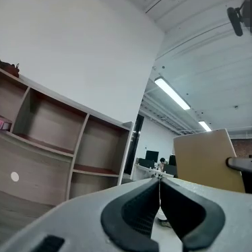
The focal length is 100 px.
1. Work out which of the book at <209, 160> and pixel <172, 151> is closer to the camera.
The book at <209, 160>.
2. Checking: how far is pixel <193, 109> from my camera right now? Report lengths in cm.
276.7 cm.
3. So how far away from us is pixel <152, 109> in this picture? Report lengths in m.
3.751 m.
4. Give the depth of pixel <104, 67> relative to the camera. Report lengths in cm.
70.8 cm.
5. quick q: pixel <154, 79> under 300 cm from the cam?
Yes.
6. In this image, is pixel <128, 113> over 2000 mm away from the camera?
No.
